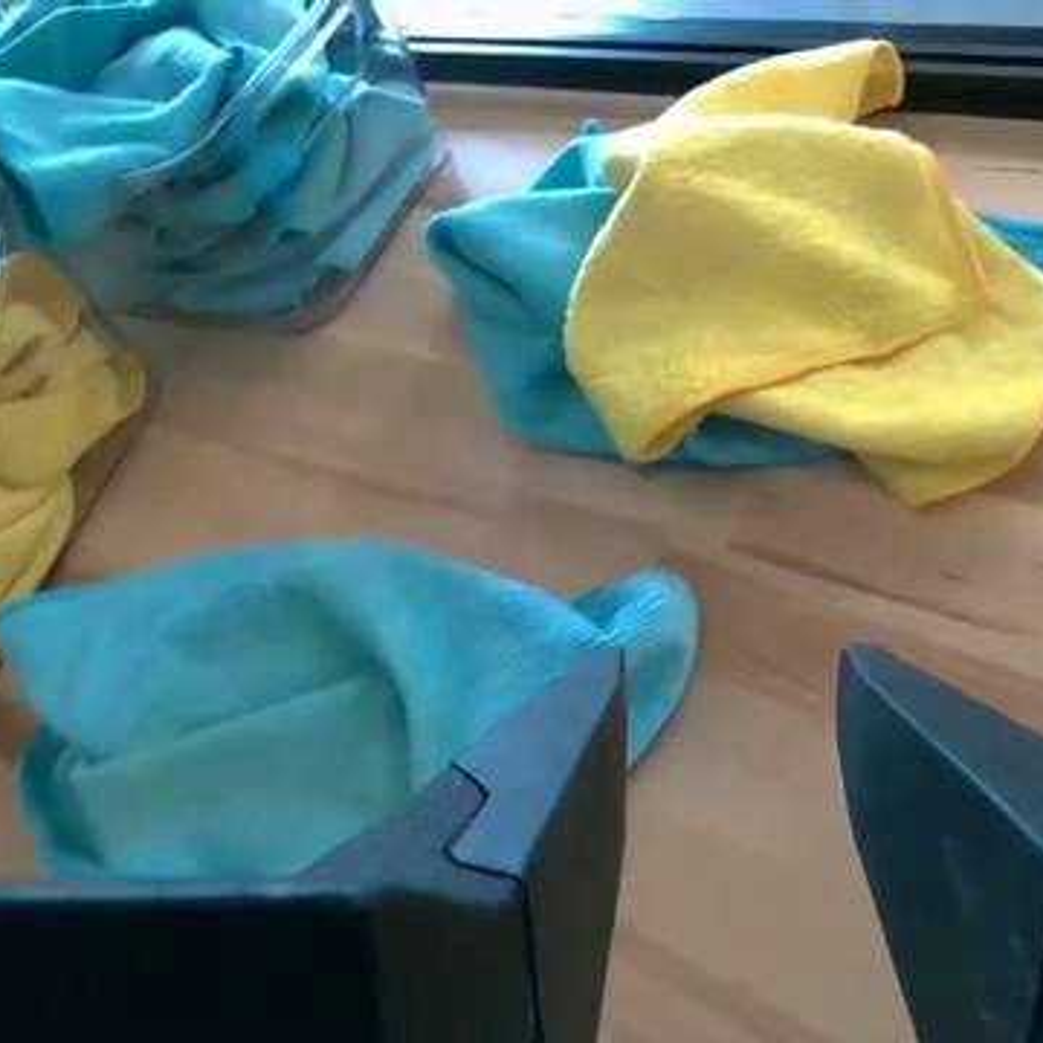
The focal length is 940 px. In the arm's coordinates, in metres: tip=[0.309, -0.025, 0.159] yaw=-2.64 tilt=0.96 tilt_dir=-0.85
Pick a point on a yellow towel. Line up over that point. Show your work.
Yellow towel: at (806, 302)
Going straight down, the gripper lands at: (889, 927)
Offset right in the image ~ 0.002 m
Offset up in the image ~ 0.188 m
Image right, in the arm's axes = (cos(yaw), sin(yaw)) = (cos(-2.64), sin(-2.64)) = (-0.877, -0.481)
Image up, in the arm's axes = (-sin(yaw), cos(yaw)) = (0.481, -0.877)
Move = offset right * image right + offset up * image up = 0.002 * (-0.877, -0.481) + 0.188 * (0.481, -0.877) = (0.089, -0.166) m
New position = tip + move = (0.309, -0.025) + (0.089, -0.166) = (0.398, -0.191) m
Distance to move = sqrt(0.089**2 + (-0.166)**2) = 0.188 m
Lined up before the move (within 0.02 m)? 0.188 >= 0.02, so no
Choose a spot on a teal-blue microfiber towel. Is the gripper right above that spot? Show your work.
Teal-blue microfiber towel: at (262, 682)
Going straight down, the gripper lands at: (889, 927)
Offset right in the image ~ -0.196 m
Offset up in the image ~ 0.082 m
Image right, in the arm's axes = (cos(yaw), sin(yaw)) = (cos(-2.64), sin(-2.64)) = (-0.877, -0.481)
Image up, in the arm's axes = (-sin(yaw), cos(yaw)) = (0.481, -0.877)
Move = offset right * image right + offset up * image up = -0.196 * (-0.877, -0.481) + 0.082 * (0.481, -0.877) = (0.211, 0.022) m
New position = tip + move = (0.309, -0.025) + (0.211, 0.022) = (0.520, -0.003) m
Distance to move = sqrt(0.211**2 + 0.022**2) = 0.212 m
Lined up (within 0.02 m)? 0.212 >= 0.02, so no
